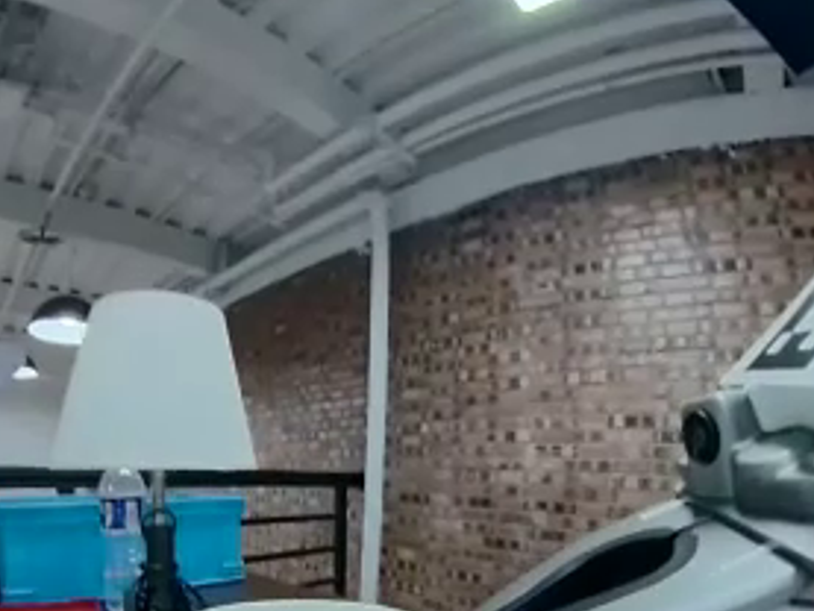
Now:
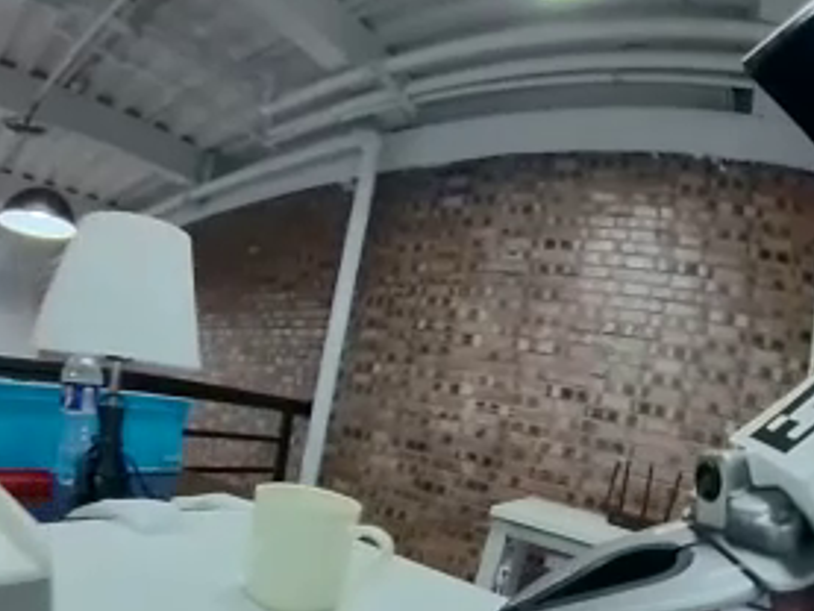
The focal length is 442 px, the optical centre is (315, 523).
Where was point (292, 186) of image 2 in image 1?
[308, 260]
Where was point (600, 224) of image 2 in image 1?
[626, 238]
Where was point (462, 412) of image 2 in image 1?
[523, 460]
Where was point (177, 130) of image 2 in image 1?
[188, 224]
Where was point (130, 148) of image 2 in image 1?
[146, 247]
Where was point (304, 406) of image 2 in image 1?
[356, 478]
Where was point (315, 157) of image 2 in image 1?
[326, 227]
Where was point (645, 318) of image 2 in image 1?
[694, 326]
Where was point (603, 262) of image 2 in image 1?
[638, 277]
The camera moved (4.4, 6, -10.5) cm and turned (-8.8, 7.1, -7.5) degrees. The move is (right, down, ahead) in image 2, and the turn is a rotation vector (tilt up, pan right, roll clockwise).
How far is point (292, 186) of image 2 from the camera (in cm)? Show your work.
Match in image 1: (308, 260)
Lens distortion: too large to triangulate
Depth by eye ≈ 252.1 cm
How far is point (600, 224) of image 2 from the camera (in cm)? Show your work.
Match in image 1: (626, 238)
Lens distortion: too large to triangulate
Depth by eye ≈ 151.1 cm
